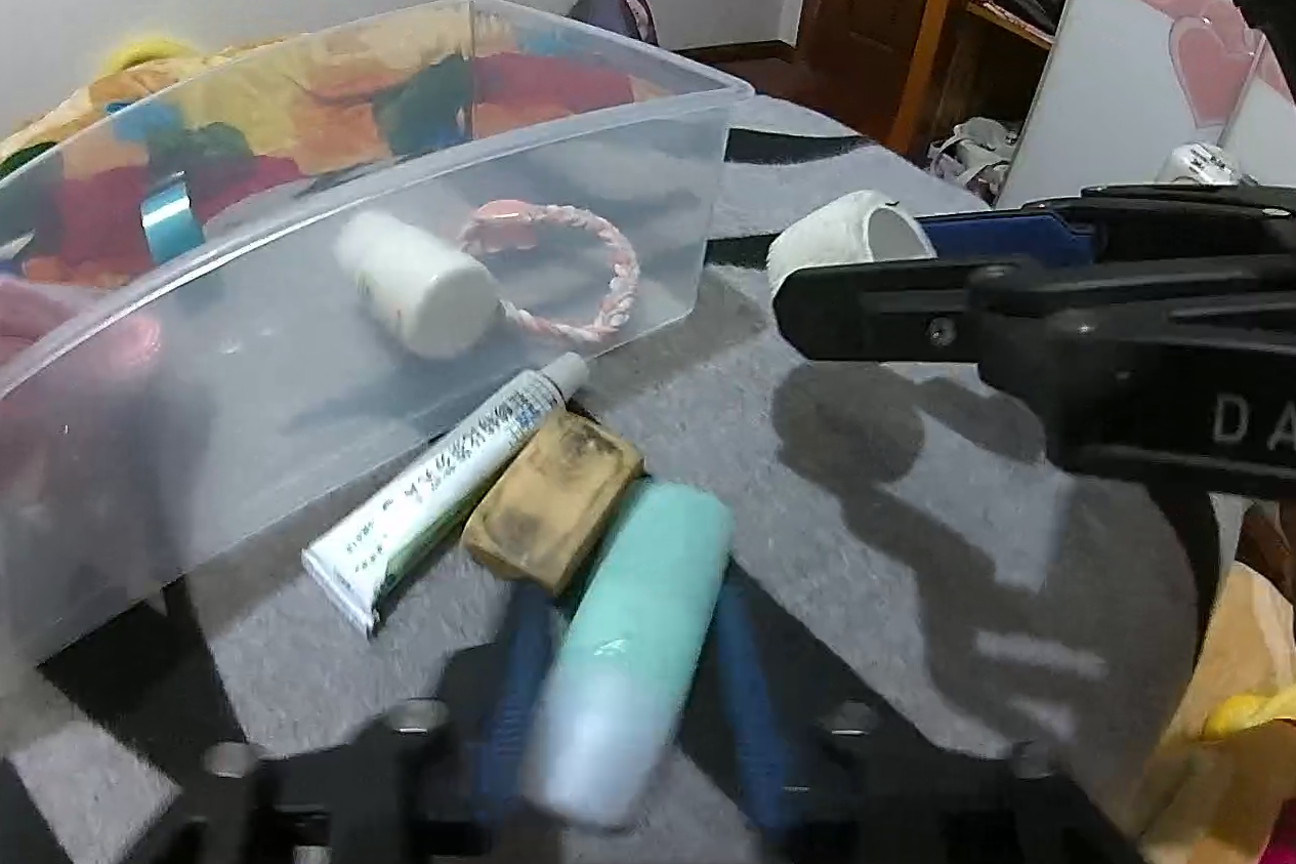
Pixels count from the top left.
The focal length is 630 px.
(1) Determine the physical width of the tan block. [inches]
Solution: 1.0 in
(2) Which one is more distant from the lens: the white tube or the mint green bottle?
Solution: The white tube
